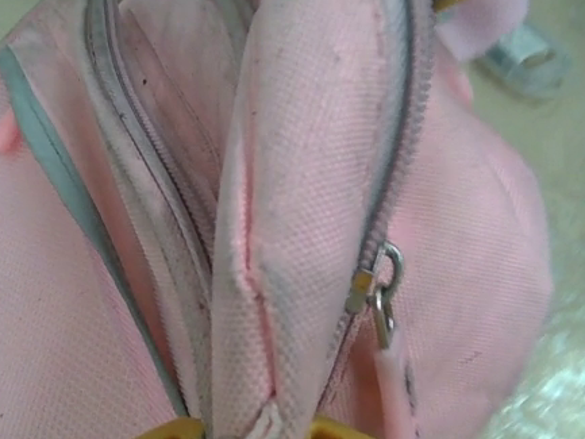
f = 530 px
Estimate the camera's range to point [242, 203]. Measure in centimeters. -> ~6.9 cm.
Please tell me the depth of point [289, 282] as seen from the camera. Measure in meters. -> ~0.066 m.
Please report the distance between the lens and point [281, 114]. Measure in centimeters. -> ~7.1 cm.
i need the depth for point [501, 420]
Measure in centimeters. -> ~25.7 cm.
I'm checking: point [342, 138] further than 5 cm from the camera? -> Yes.
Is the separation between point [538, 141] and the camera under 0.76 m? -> Yes.
